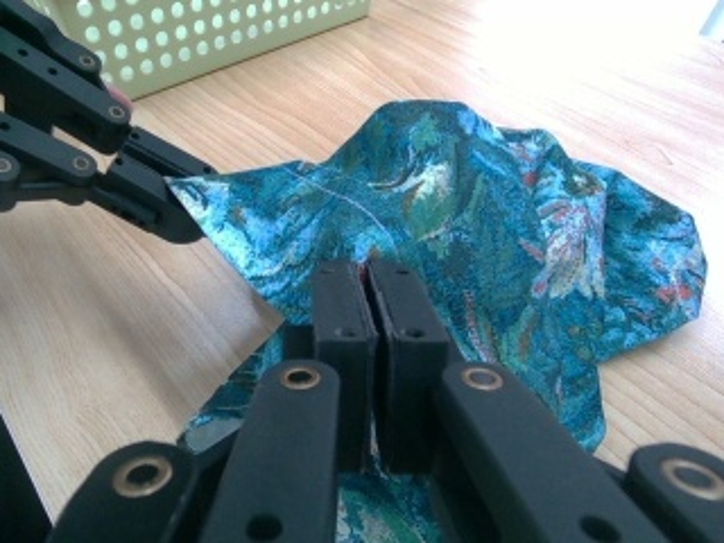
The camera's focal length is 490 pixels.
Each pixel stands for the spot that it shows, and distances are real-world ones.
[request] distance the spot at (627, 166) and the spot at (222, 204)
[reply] About 281 mm
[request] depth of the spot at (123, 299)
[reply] About 229 mm
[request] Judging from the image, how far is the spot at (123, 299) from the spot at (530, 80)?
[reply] About 341 mm
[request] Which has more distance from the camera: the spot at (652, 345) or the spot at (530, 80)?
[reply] The spot at (530, 80)
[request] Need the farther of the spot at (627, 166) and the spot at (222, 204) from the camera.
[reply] The spot at (627, 166)
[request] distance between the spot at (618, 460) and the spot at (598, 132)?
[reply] About 239 mm
